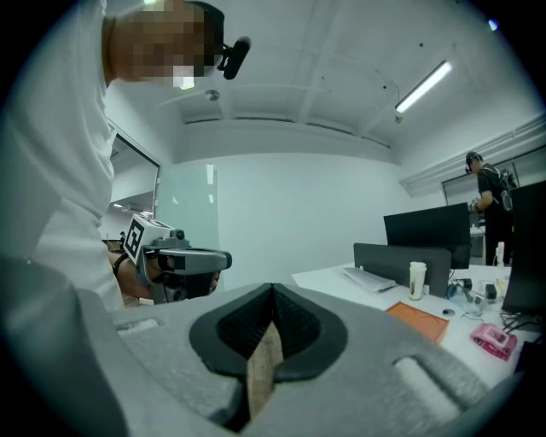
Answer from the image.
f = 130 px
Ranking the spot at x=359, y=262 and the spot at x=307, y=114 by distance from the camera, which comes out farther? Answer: The spot at x=307, y=114.
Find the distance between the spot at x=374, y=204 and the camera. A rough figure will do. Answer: 2.2 meters.
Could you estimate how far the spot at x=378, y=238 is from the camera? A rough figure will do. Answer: 2.1 meters.
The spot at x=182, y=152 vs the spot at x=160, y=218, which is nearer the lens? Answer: The spot at x=160, y=218.
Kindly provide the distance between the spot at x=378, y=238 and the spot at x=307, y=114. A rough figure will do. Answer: 2.8 meters.
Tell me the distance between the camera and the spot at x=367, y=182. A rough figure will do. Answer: 2.3 meters.
